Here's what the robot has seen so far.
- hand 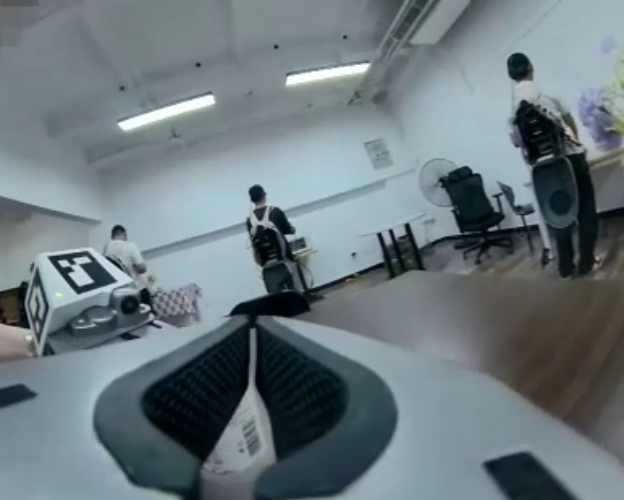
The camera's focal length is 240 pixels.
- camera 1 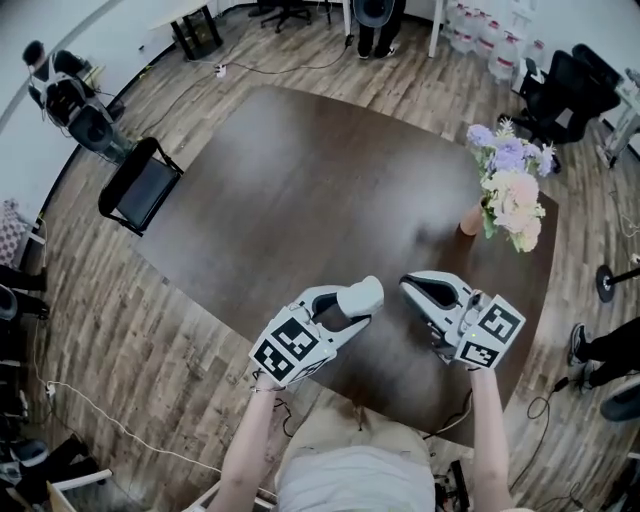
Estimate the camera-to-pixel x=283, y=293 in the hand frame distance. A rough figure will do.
Approximately 1.2 m.

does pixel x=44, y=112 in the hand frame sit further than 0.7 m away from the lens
yes

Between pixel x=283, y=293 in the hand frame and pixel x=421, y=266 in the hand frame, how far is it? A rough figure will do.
Best guess: 2.5 m.

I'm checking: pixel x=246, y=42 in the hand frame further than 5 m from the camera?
no

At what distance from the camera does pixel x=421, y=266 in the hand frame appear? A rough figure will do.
The depth is 3.2 m.

